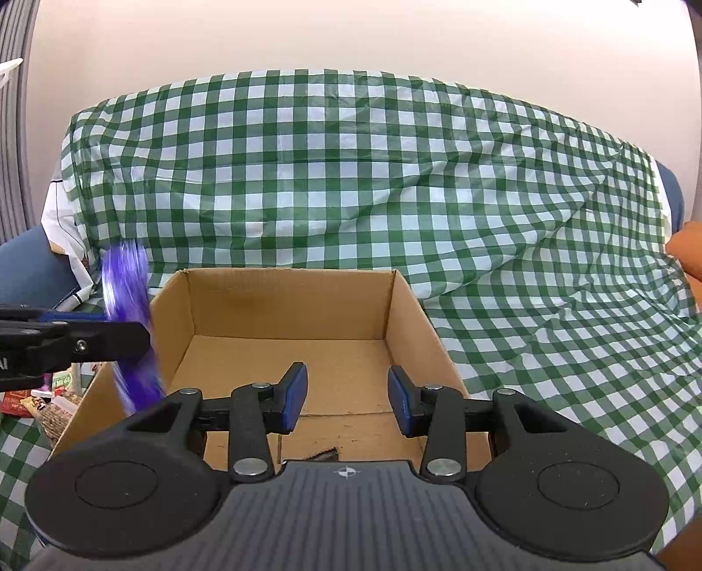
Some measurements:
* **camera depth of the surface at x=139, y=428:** 6.8 centimetres
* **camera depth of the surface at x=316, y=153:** 59.3 centimetres
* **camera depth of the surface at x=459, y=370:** 43.7 centimetres
